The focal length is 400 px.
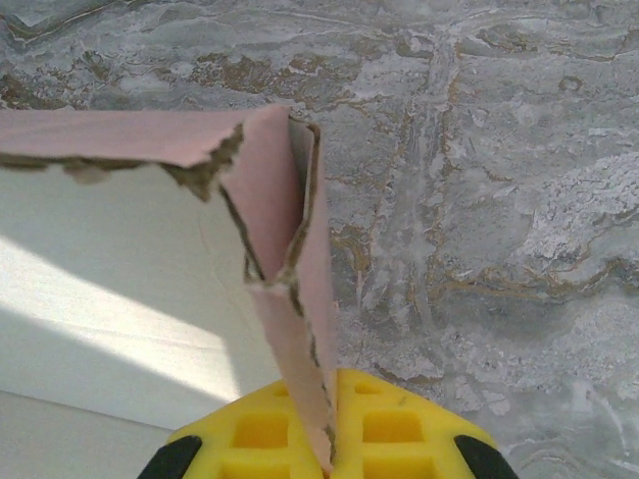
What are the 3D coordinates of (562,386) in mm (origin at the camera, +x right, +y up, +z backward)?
(139, -84, -224)

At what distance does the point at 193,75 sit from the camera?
28.9 centimetres

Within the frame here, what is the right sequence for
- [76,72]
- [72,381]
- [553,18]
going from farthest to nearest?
1. [76,72]
2. [553,18]
3. [72,381]

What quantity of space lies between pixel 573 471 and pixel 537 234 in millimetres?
134

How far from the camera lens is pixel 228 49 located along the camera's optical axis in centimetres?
29.0

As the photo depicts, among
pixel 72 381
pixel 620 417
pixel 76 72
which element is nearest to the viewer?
pixel 72 381

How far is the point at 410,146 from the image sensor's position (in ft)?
0.857

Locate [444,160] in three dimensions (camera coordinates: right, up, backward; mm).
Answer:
(81, 51, -257)

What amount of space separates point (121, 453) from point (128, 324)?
0.099 meters

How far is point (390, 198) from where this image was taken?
0.256 m

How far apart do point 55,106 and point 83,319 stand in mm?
224

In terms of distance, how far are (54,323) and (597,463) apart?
0.278m

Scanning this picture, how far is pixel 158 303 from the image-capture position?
0.446 feet

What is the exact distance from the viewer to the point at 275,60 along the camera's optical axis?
284 mm

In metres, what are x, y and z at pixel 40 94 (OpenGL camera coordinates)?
(-0.211, 0.110, -0.300)

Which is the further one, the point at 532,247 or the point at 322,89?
the point at 322,89

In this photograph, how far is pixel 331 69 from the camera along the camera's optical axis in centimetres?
27.8

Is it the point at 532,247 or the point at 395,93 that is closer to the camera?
the point at 532,247

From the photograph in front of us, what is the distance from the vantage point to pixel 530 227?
0.797ft

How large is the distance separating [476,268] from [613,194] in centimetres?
9.7

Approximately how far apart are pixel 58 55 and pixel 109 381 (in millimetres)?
265

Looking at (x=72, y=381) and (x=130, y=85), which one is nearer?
(x=72, y=381)

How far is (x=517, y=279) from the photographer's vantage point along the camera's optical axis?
238 mm
